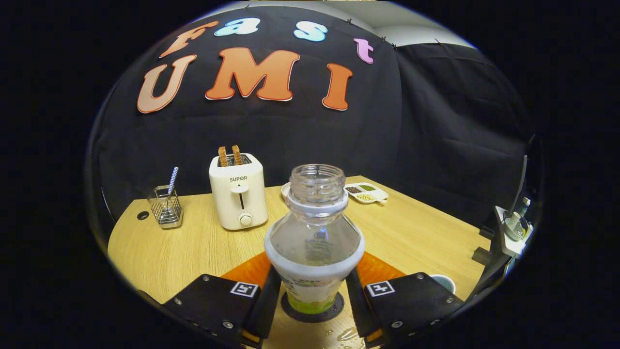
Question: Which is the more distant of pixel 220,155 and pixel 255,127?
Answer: pixel 255,127

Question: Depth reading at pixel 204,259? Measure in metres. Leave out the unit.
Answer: 0.195

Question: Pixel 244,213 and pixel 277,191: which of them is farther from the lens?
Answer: pixel 277,191

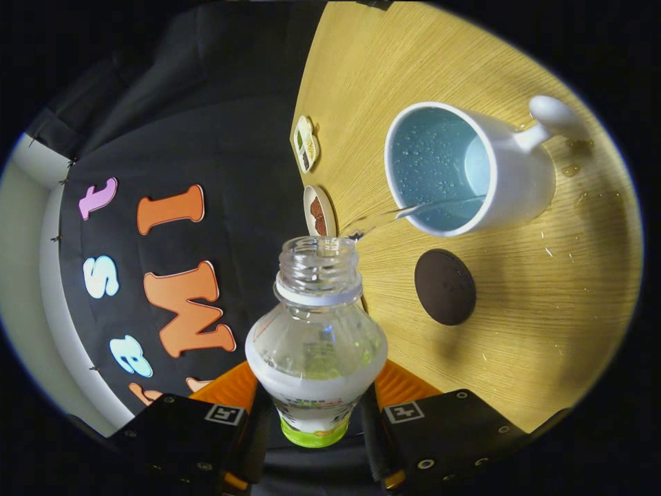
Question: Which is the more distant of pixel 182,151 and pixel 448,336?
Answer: pixel 182,151

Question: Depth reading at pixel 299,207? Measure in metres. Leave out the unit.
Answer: 0.726

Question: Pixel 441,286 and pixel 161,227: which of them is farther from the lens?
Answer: pixel 161,227

